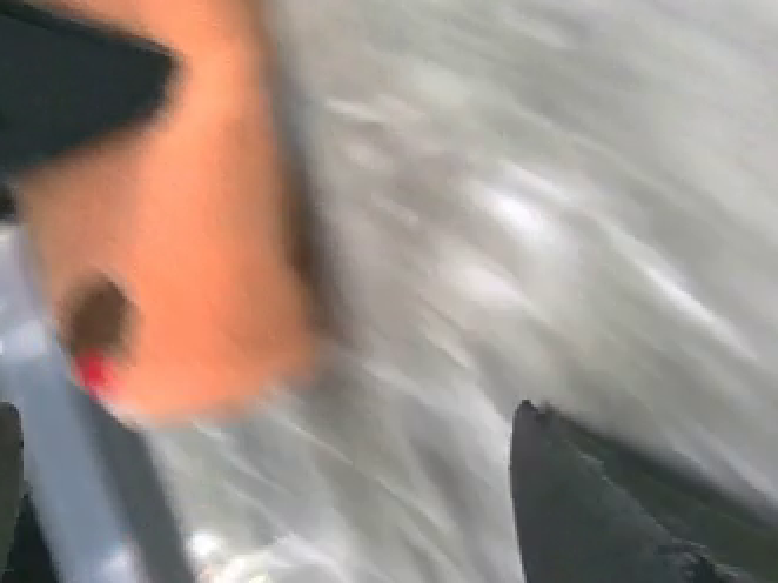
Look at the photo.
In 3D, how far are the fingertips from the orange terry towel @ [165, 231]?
About 53mm.
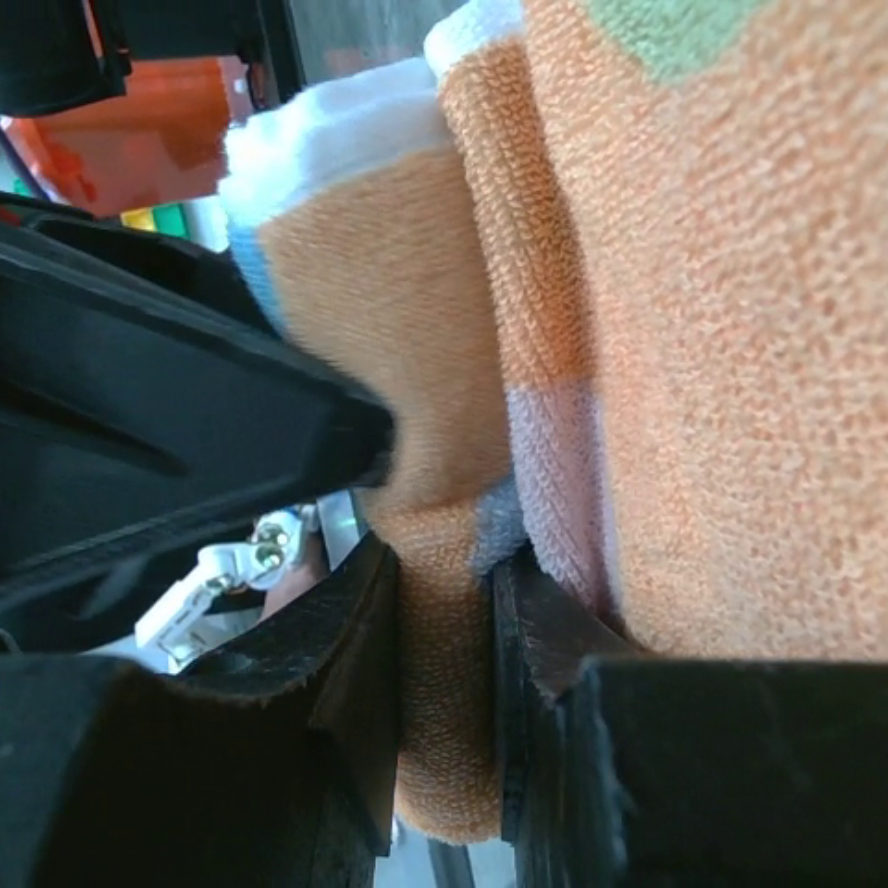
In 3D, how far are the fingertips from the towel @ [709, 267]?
About 86mm.
